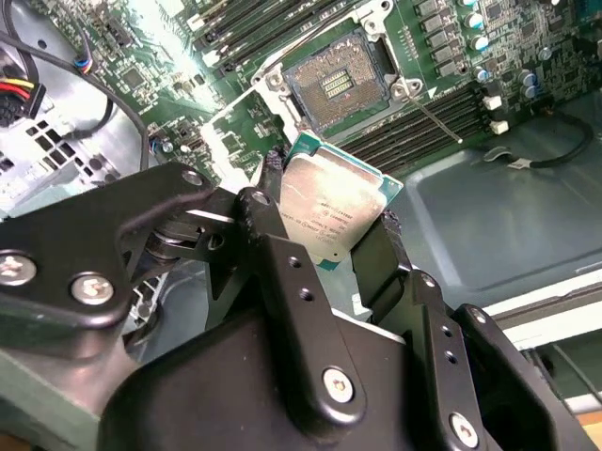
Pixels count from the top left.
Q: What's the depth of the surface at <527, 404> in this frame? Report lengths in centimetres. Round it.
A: Approx. 9cm.
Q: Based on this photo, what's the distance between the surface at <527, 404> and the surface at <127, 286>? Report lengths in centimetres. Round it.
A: Approx. 9cm.
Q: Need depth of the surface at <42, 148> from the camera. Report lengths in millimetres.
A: Approx. 269mm.
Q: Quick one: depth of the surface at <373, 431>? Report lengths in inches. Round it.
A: Approx. 3in.
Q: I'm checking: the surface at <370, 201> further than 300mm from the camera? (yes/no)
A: No.
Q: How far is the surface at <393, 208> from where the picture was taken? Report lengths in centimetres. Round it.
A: Approx. 28cm.
